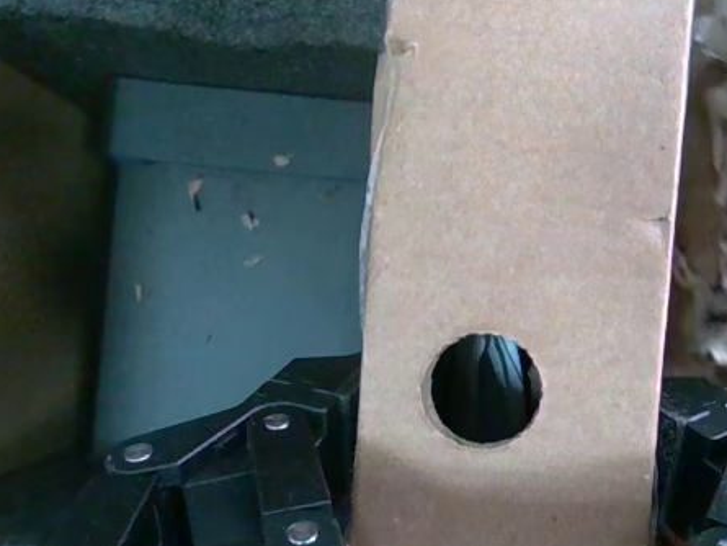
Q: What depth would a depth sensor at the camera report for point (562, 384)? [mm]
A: It's about 115 millimeters away.
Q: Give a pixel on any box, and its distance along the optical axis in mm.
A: (526, 211), 116 millimeters
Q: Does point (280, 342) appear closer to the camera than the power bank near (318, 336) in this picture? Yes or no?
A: I'd need a view that shows the power bank, and this one doesn't.
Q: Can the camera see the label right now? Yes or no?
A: No.
